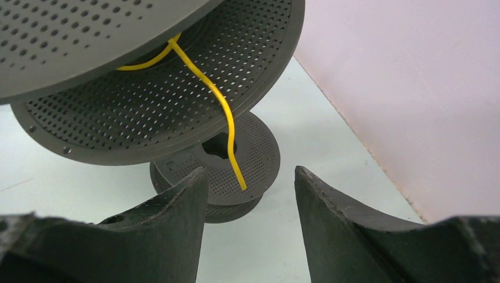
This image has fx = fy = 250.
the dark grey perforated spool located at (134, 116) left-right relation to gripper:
Left.
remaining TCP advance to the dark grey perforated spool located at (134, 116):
0.4 inches.
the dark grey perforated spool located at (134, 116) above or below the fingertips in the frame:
Above.
